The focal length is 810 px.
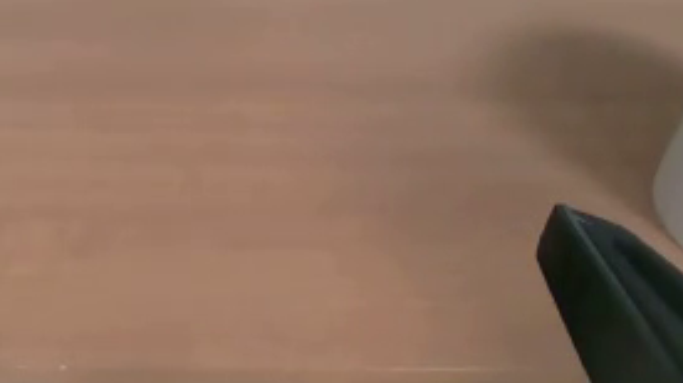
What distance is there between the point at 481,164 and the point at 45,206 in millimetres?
267

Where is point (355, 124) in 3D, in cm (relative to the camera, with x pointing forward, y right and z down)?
(55.0, 0.6, -4.3)

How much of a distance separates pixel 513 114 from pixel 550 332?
0.651 ft

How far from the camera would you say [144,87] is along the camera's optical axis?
1.850 ft

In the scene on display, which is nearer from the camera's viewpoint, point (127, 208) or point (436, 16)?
point (127, 208)

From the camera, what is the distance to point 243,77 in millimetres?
584

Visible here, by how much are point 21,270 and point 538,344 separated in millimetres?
265

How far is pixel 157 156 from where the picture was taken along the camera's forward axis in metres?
0.499

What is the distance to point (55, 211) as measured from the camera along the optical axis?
1.469 feet

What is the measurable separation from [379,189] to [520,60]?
202mm

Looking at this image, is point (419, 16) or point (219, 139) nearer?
point (219, 139)

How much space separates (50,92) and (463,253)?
0.301 metres

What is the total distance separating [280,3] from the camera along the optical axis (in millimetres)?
683

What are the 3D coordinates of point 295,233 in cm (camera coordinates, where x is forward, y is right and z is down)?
(45.6, -2.7, 2.4)

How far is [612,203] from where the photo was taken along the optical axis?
504 millimetres

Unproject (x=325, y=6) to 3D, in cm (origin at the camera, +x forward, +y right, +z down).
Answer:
(68.9, -1.7, -15.1)

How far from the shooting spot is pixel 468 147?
540 millimetres

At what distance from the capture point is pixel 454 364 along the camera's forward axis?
15.49 inches

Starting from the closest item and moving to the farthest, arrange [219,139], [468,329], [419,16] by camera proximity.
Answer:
[468,329], [219,139], [419,16]

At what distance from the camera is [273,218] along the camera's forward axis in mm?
464

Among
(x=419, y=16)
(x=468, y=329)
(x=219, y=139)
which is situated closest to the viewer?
(x=468, y=329)

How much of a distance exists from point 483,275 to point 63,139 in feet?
0.892
